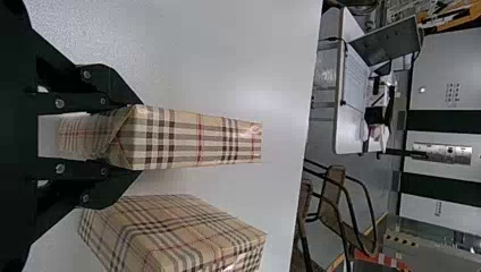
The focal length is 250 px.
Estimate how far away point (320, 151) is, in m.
2.858
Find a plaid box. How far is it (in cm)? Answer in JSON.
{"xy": [196, 138], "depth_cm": 14.1}
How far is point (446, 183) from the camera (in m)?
7.861
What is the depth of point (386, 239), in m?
6.591
